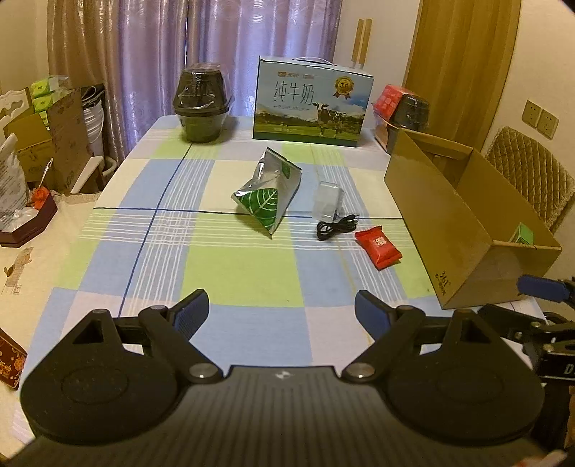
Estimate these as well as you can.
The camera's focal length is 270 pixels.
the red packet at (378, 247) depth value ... 373 mm
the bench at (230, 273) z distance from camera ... 333 mm
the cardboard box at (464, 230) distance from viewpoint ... 284 mm
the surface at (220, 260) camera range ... 346 mm
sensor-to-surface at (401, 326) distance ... 81 mm
